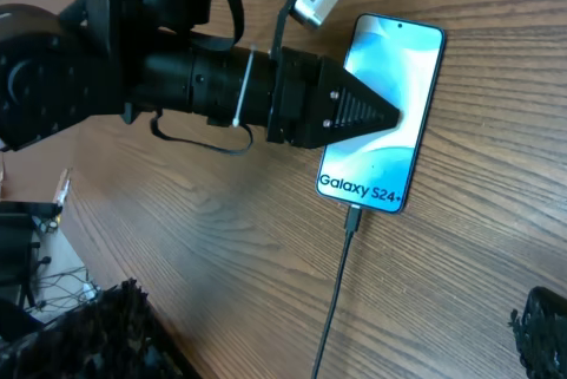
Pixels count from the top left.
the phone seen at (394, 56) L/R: right
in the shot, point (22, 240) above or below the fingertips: above
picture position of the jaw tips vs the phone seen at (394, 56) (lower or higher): lower
